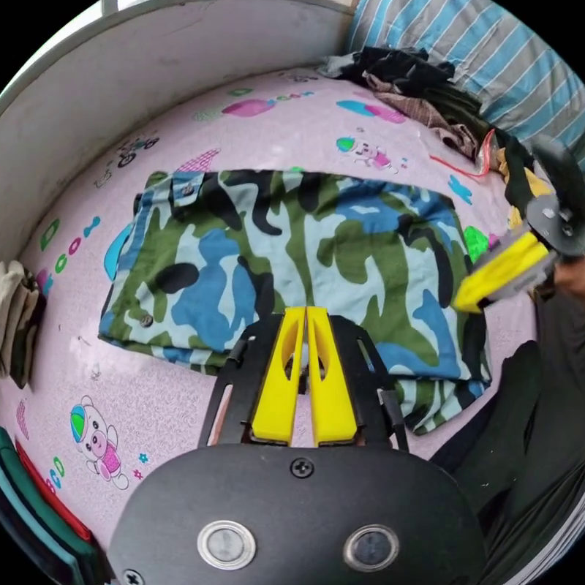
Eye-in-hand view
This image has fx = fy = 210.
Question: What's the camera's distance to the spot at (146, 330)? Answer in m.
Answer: 0.207

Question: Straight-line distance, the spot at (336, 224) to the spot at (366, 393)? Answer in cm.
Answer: 25.0

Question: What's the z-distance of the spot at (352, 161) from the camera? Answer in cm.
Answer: 36.9

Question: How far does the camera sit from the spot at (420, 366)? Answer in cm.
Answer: 20.1

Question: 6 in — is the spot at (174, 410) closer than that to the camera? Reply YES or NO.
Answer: NO

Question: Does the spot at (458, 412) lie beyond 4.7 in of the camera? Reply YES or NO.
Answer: YES

